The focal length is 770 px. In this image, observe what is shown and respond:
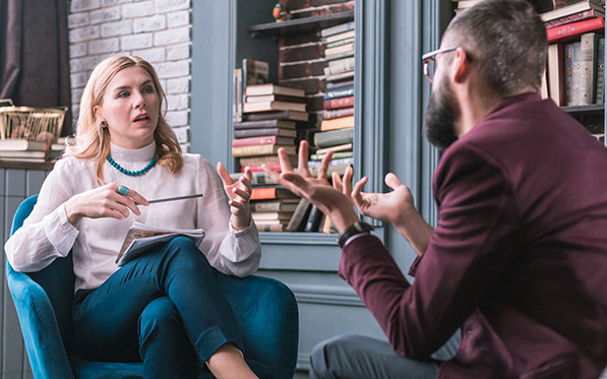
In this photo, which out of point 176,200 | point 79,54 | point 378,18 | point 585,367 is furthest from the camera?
point 79,54

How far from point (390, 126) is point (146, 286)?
1.48 m

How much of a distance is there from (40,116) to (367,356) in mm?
2639

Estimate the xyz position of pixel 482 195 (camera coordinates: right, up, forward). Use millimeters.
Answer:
(283, -10, 1220)

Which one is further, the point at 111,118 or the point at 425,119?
the point at 111,118

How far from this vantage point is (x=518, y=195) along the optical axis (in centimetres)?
122

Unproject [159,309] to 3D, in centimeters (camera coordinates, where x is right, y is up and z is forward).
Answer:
(-36, -30, 193)

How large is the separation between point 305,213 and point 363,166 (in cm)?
40

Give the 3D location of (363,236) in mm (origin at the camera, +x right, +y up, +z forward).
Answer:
(108, -84, 1386)

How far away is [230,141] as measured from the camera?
3.61m

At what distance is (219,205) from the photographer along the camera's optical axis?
2.42 m

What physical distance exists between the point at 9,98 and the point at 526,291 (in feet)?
10.4

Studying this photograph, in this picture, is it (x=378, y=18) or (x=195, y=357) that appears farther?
(x=378, y=18)

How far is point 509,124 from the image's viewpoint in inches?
50.5

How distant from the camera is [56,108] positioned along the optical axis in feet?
12.3

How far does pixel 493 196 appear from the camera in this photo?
122 centimetres

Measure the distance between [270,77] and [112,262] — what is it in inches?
68.1

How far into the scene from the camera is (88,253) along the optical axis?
7.53 ft

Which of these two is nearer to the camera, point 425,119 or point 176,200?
point 425,119

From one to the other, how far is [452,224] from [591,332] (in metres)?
0.27

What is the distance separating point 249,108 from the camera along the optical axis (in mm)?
3545

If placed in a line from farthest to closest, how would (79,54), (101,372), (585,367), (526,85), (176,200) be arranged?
1. (79,54)
2. (176,200)
3. (101,372)
4. (526,85)
5. (585,367)

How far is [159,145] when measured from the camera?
253cm
